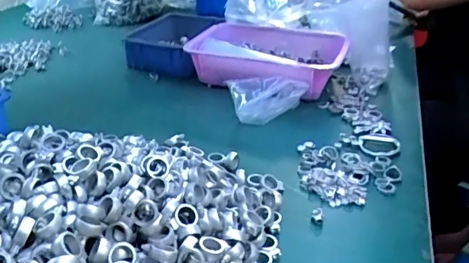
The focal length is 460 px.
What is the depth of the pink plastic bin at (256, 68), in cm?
91.8
